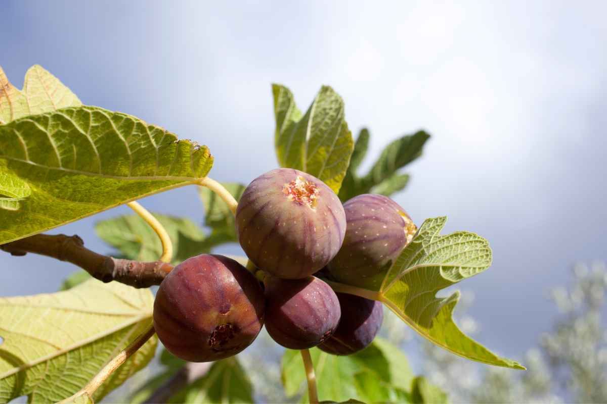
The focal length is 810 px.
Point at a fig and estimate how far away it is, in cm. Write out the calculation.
Location: (208, 308)
Opposite edges: (157, 333), (259, 284)
Apparent size = √((259 − 157)² + (333 − 284)²) = 113 px
True size ≈ 4.5 cm
Depth = focal length × true size / apparent size = 810 × 4.5 / 113 = 32.3 cm
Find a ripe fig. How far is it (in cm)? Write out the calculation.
Location: (289, 222)
Opposite edges: (252, 182), (327, 263)
Apparent size = √((327 − 252)² + (263 − 182)²) = 110 px
True size ≈ 4.5 cm
Depth = focal length × true size / apparent size = 810 × 4.5 / 110 = 33.1 cm
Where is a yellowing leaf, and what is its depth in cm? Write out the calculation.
Location: (313, 135)
Opposite edges: (278, 84), (339, 191)
Apparent size = √((339 − 278)² + (191 − 84)²) = 123 px
True size ≈ 6.6 cm
Depth = focal length × true size / apparent size = 810 × 6.6 / 123 = 43.5 cm
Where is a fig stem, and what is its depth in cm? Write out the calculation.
Location: (156, 230)
Opposite edges: (135, 200), (172, 257)
Apparent size = √((172 − 135)² + (257 − 200)²) = 68 px
True size ≈ 3.4 cm
Depth = focal length × true size / apparent size = 810 × 3.4 / 68 = 40.5 cm
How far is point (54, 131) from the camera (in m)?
0.31
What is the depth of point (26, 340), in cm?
41.4
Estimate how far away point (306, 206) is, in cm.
33.4
